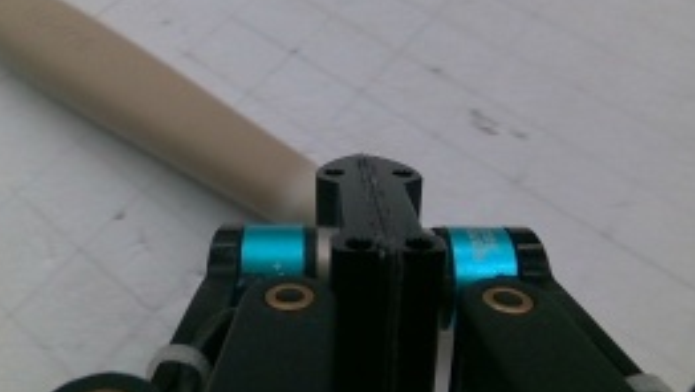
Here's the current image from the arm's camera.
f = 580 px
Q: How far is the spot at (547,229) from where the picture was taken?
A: Maybe 14.1 centimetres.
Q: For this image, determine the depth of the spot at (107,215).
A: 13.4 centimetres or so.
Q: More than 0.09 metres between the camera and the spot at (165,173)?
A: yes
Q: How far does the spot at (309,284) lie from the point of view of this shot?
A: It's roughly 6.8 centimetres from the lens.
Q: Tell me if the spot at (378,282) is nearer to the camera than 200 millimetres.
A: yes
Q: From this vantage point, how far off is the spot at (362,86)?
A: It's about 15.9 centimetres away.
